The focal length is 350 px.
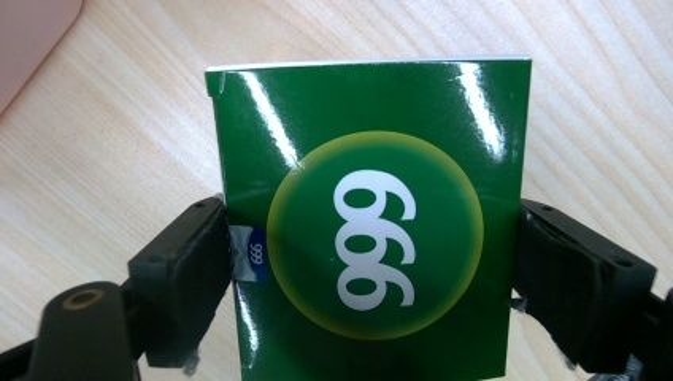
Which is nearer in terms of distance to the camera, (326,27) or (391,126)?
(391,126)

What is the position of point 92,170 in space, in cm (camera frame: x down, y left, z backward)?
(-0.9, 11.3, -16.0)

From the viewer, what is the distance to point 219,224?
0.271ft

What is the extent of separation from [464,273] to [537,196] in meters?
0.105

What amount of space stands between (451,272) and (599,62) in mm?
135

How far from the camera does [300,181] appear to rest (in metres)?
0.082

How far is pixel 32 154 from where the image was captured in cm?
15.8

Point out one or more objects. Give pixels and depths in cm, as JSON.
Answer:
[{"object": "green box", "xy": [369, 215], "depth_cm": 8.3}]

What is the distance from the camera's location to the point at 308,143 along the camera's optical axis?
80 millimetres

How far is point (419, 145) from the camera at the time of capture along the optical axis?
3.11 inches

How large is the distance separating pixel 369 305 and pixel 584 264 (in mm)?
47

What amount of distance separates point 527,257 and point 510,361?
0.138 metres

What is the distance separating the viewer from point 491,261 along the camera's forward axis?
0.085 meters

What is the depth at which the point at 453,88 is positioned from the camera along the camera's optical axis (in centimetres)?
7.6

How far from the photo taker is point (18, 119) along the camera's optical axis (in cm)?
15.4

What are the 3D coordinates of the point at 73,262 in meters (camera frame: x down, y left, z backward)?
(0.036, 0.130, -0.170)

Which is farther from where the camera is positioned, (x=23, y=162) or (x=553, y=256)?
(x=23, y=162)
